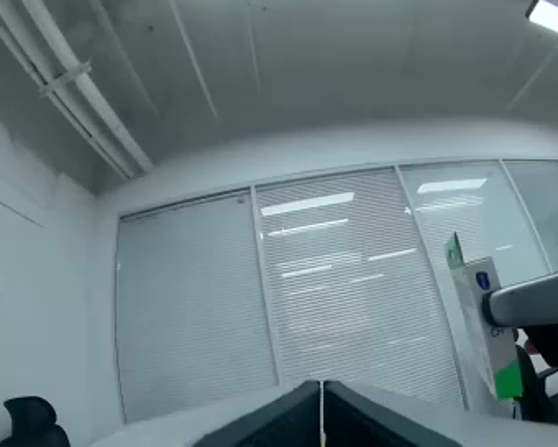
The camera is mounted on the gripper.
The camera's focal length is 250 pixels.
Of the spot at pixel (110, 247) and the spot at pixel (205, 311), is the latter farther from the camera? Yes or no? Answer: no
Okay, the spot at pixel (471, 252) versus the spot at pixel (424, 56): which one's closer to the camera? Answer: the spot at pixel (471, 252)
Camera distance of the spot at pixel (311, 313)? Answer: approximately 1.36m
How far does the spot at pixel (110, 153) lie from the point of view of this shot? Answer: approximately 1.65m
